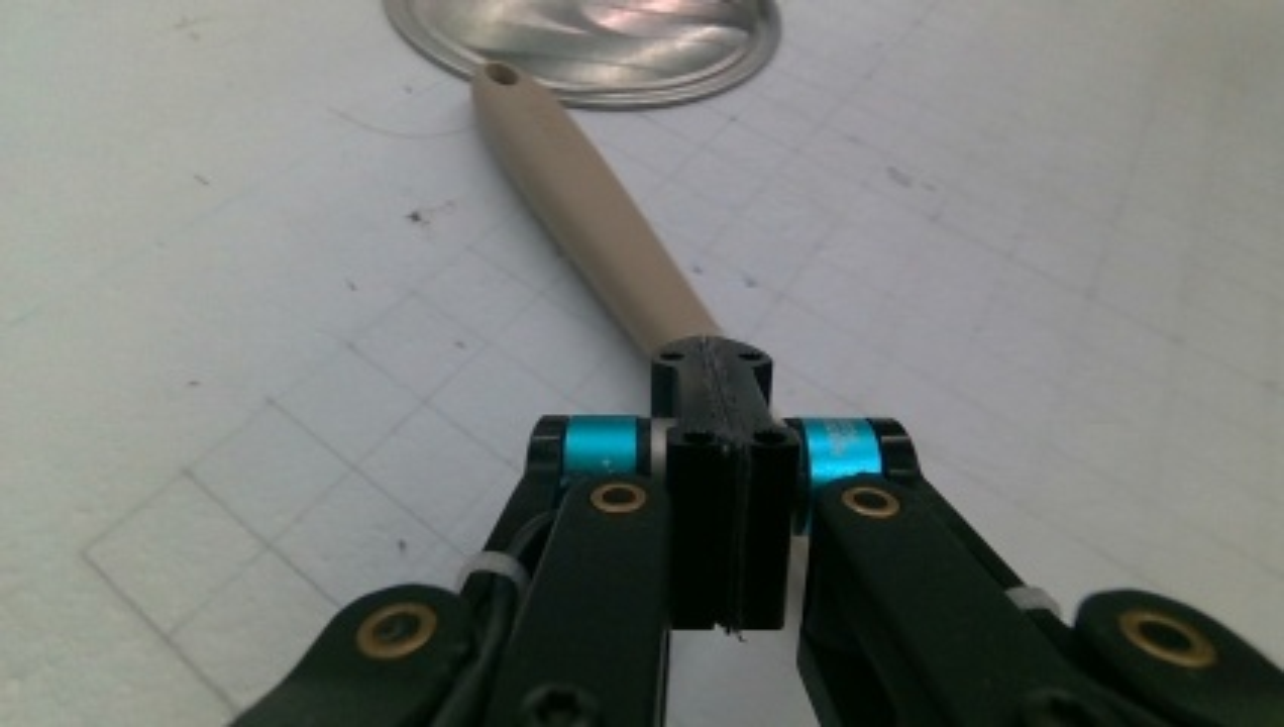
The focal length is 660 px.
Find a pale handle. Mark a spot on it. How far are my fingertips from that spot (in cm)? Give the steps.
Where the fingertips would meet: at (698, 406), depth ≈ 11.4 cm
Pale handle: at (549, 159), depth ≈ 17.1 cm
Forward = object depth − fingertip depth = 17.1 − 11.4 = 5.7 cm
Right of the fingertips ≈ -3.4 cm
Down from the fingertips ≈ -6.1 cm
Straight-line distance = √(forward² + right² + down²) = √(5.7² + (-3.4)² + (-6.1)²) = 9.0 cm
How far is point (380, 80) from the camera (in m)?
0.206
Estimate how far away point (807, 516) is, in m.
0.076
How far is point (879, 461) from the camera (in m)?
0.075
